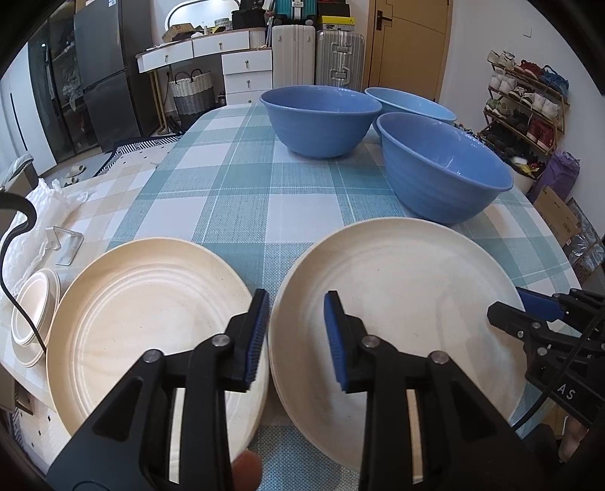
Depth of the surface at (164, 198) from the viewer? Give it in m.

I'd say 0.294 m.

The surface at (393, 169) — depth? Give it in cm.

24.7 cm from the camera.

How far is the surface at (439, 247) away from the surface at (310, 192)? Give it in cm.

Estimated: 17.3 cm.

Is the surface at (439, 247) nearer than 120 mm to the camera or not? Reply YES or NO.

NO

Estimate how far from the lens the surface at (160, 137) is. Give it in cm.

Somewhere near 178.3 cm.

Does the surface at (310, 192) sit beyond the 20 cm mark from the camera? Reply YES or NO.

YES

